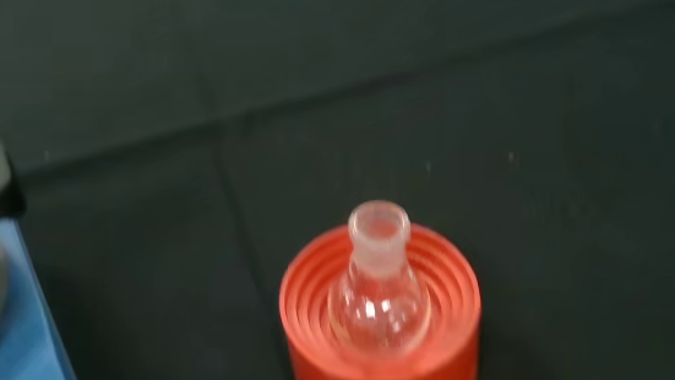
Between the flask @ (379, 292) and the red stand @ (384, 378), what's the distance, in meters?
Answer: It comes to 0.038m.
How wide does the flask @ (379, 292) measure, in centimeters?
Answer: 4.0cm
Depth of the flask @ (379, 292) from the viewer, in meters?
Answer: It's about 0.338m away.
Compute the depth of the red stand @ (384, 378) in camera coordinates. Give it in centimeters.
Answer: About 32.5cm from the camera.
